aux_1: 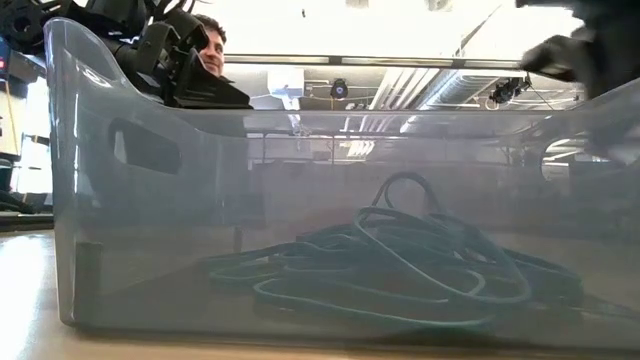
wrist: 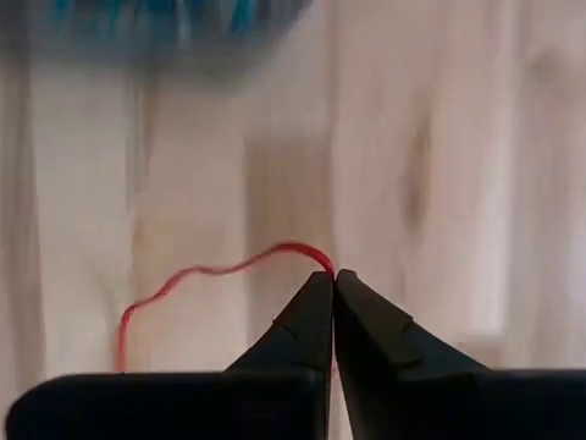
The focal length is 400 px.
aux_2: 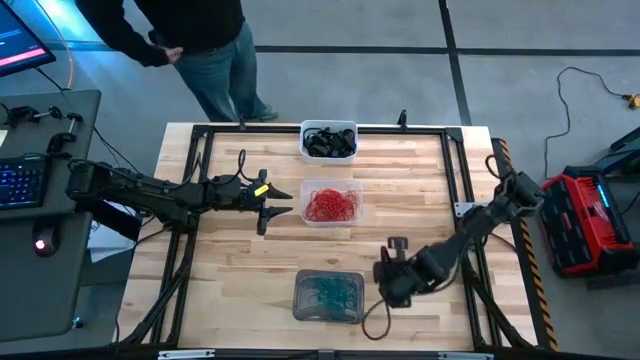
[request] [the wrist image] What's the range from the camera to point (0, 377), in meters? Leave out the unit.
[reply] 0.166
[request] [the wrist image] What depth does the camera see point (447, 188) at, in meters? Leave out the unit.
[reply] 0.189
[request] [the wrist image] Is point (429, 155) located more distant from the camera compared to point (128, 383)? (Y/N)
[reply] Y
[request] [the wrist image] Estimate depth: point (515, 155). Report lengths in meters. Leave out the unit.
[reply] 0.193
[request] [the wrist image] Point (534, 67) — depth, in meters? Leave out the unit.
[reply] 0.191
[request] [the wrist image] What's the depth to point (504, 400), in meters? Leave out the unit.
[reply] 0.034
